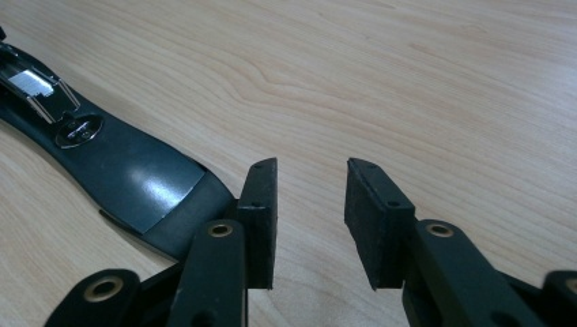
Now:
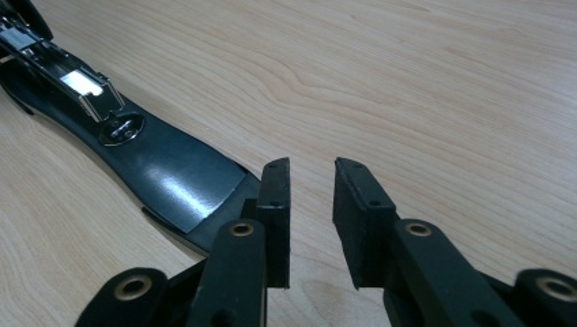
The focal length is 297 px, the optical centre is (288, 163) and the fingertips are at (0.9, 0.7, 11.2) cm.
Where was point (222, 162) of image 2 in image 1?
[181, 161]
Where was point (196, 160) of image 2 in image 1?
[156, 160]
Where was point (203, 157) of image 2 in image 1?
[163, 157]
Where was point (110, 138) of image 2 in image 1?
[67, 139]
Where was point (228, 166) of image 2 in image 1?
[187, 165]
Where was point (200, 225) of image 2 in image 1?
[157, 225]
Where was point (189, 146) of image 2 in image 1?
[149, 146]
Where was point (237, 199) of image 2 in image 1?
[195, 198]
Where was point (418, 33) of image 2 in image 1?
[383, 30]
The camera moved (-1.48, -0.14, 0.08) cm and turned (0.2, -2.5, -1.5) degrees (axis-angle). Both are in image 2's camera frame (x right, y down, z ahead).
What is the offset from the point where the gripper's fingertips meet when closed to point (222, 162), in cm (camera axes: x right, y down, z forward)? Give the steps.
In image 1: (181, 161)
Lens distortion: small
Corrected for the turn = (181, 161) rotated by (-0.2, 2.5, 1.5) degrees = (195, 159)
Disparity in x = 195 - 222 = -27 px
Pixels from centre = 195 - 288 = -93 px
Depth = (focal length * move right - pixels from centre * move ahead) / disparity = (297 * (-1.48) - (-93) * 0.08) / (-27) = (-439.56 - (-7.44)) / (-27) = -432.12 / (-27) = 16.0 cm
Right of the camera = (x - centre x) * depth / focal length = (222 - 288) * 16.0 / 297 = -3.6 cm
Down from the camera = (y - centre y) * depth / focal length = (162 - 163) * 16.0 / 297 = -0.1 cm
Offset = (right, down, depth) - fingertips = (-3.6, -0.1, 16.0) - (0.9, 0.7, 11.2) = (-4.5, -0.8, 4.8) cm
Would closing now pinch that exact spot? no
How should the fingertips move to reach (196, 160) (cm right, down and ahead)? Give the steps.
In image 1: (156, 160)
Lens distortion: small
Corrected for the turn = (156, 160) rotated by (-0.2, 2.5, 1.5) degrees = (171, 158)
Disparity in x = 171 - 196 = -25 px
Pixels from centre = 171 - 288 = -117 px
Depth = (focal length * move right - pixels from centre * move ahead) / disparity = (297 * (-1.48) - (-117) * 0.08) / (-25) = (-439.56 - (-9.36)) / (-25) = -430.2 / (-25) = 17.2 cm
Right of the camera = (x - centre x) * depth / focal length = (196 - 288) * 17.2 / 297 = -5.3 cm
Down from the camera = (y - centre y) * depth / focal length = (160 - 163) * 17.2 / 297 = -0.2 cm
Offset = (right, down, depth) - fingertips = (-5.3, -0.2, 17.2) - (0.9, 0.7, 11.2) = (-6.2, -0.9, 6.0) cm
Would closing now pinch that exact spot? no
